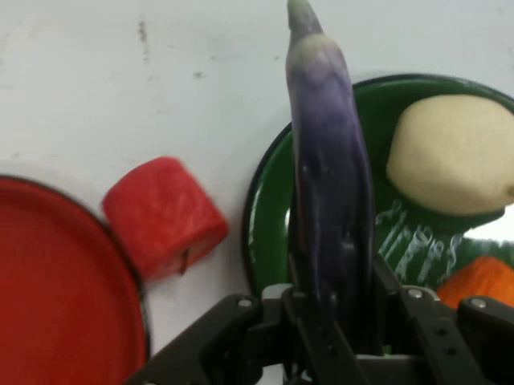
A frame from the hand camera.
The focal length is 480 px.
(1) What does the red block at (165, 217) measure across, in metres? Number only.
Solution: 0.058
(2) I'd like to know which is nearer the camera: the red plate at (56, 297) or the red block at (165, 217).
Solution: red block
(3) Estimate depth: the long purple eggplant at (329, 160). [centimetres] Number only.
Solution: 15.7
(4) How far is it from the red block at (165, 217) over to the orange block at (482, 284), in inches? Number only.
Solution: 7.0
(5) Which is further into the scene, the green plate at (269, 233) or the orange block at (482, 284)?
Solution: green plate
